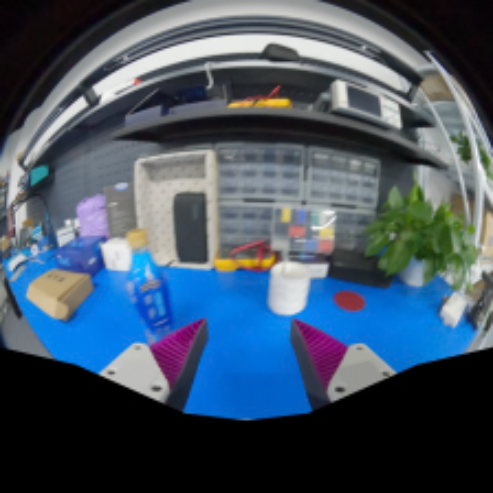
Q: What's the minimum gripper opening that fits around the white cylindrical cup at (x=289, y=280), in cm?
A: 8.1 cm
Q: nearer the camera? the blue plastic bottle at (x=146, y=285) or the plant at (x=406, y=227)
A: the blue plastic bottle
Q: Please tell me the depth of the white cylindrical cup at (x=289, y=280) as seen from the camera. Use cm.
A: 35.4 cm
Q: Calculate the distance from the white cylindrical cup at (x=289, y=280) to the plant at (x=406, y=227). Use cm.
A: 38.5 cm
